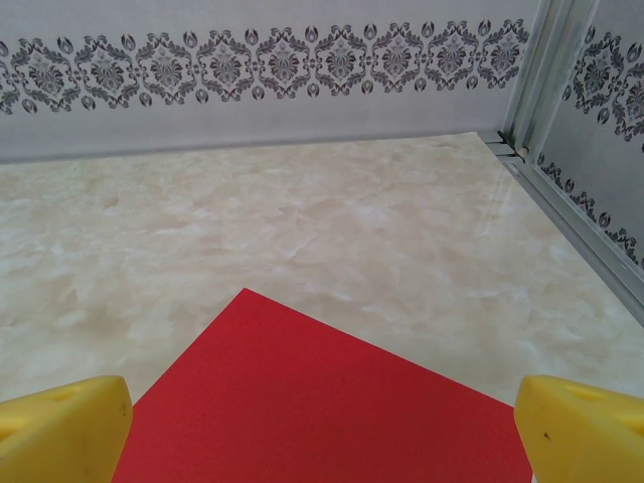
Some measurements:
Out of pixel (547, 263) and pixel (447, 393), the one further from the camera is pixel (547, 263).
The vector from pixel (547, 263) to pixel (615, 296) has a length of 4.6 cm.
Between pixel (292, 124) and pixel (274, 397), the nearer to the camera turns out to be pixel (274, 397).
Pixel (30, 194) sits 33.8 cm from the camera.
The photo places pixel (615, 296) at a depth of 26.6 cm.
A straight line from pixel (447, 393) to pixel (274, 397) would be 9.2 cm long.
